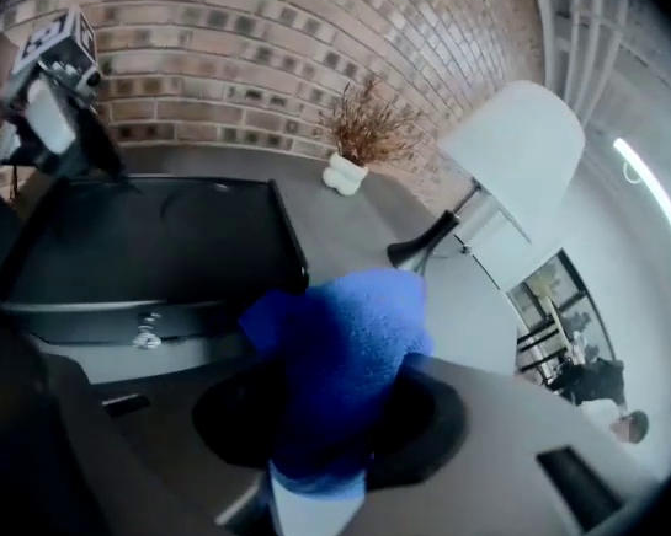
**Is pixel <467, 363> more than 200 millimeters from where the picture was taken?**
Yep.

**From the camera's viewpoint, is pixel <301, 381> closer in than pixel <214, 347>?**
Yep.

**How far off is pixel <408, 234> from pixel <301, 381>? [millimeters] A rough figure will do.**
Around 467 millimeters.

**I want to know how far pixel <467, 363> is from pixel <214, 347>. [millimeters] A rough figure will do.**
Around 386 millimeters.

